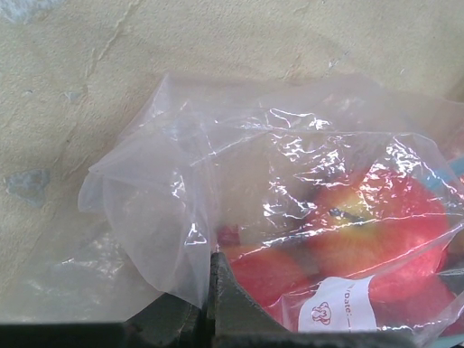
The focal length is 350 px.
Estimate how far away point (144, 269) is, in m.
0.170
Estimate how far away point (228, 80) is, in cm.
16.9
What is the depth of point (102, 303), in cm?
18.2
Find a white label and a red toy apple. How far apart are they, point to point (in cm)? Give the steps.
White label: at (340, 307), depth: about 17.7 cm
Red toy apple: at (375, 223), depth: about 21.2 cm
Offset in the image plane: about 5.1 cm
Depth offset = 21.2 - 17.7 = 3.5 cm
Distance = sqrt(offset in the image plane^2 + depth offset^2) = sqrt(5.1^2 + 3.5^2) = 6.2 cm
